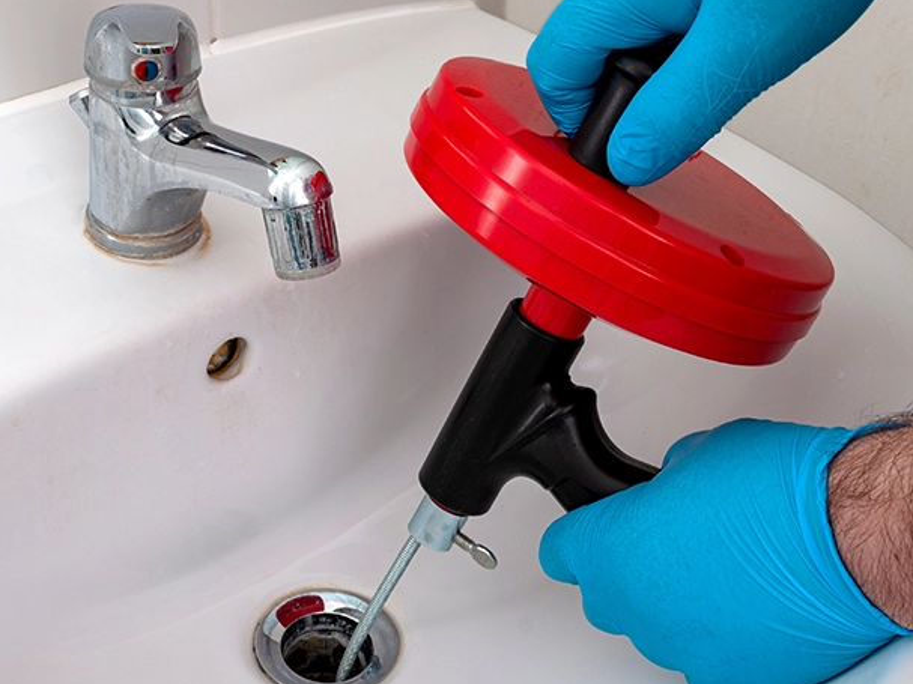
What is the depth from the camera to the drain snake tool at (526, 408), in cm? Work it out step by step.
Edges: (674, 44), (338, 680)
Actual size across the line of sight: about 27.6 cm
Size in pixels = sqrt((674 - 338)^2 + (680 - 44)^2) = 719 px
Focal length: about 1160 px
Depth = focal length * actual size / size in pixels = 1160 * 27.6 / 719 = 44.5 cm
